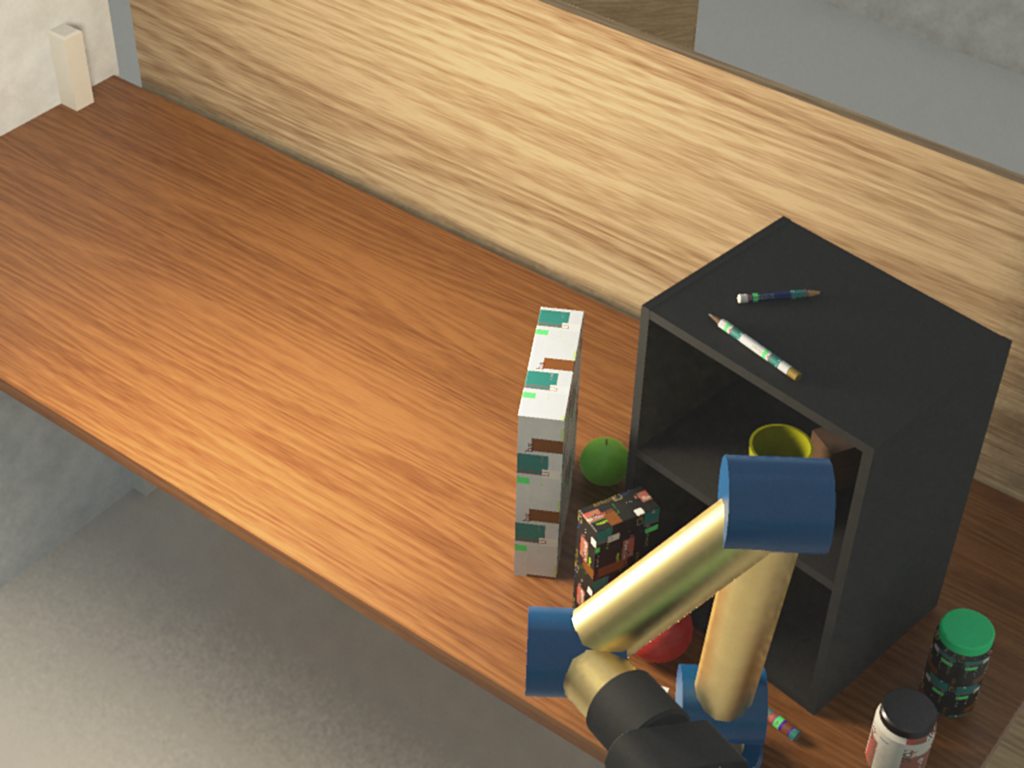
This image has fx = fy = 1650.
Operator: Estimate the real-world distance between the pen at <757, 348> and the jar at <902, 730>. In feet, please.
Robot: ~1.5 ft.
Operator: Tell me which of the pen at <757, 348> and the surface at <624, 361> is more distant from the lens.
Robot: The surface at <624, 361>.
Operator: how far is the pencil at <776, 295> from the surface at <23, 761> in real life
In feet, please.
Robot: ~6.0 ft.
Operator: Which is nearest the camera out of the surface at <23, 761> and the surface at <744, 427>?
Robot: The surface at <744, 427>.
Operator: Find the depth of the jar at <902, 730>. In feet, please.
Robot: ~5.9 ft.
